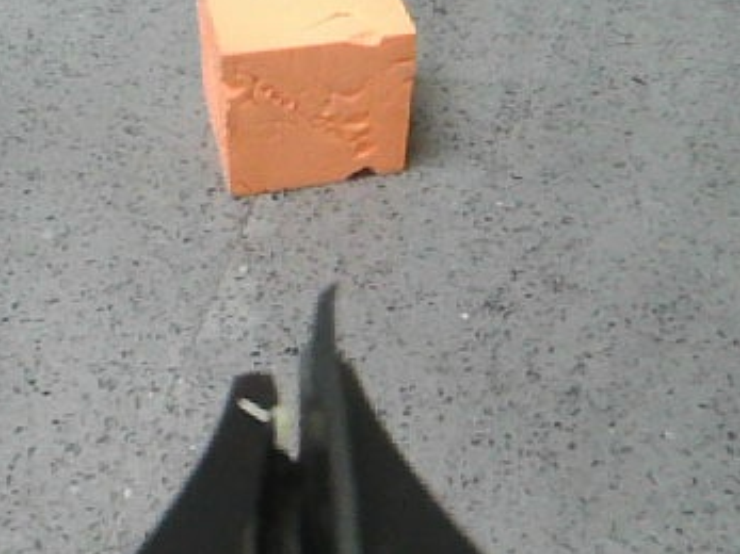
What depth does the camera see the spot at pixel 54,216 at (inches)?
Answer: approximately 13.6 in
The spot at pixel 576,339 closer than 7 in to the lens? Answer yes or no.
Answer: no
which is deeper the spot at pixel 205,527 or the spot at pixel 440,165
Answer: the spot at pixel 440,165
Tell me how far into the scene the spot at pixel 662,546 sits, measured from the camera. Give it in inches.
Answer: approximately 10.9 in
Which has more distance from the camera: the spot at pixel 404,109 or the spot at pixel 647,62?
Answer: the spot at pixel 647,62
Calculate the distance from the spot at pixel 440,165 to the spot at pixel 662,546. Give it in inches.
Answer: approximately 5.8 in
Between the spot at pixel 54,216 and the spot at pixel 647,62, how far is it (inches)?
Answer: approximately 9.3 in
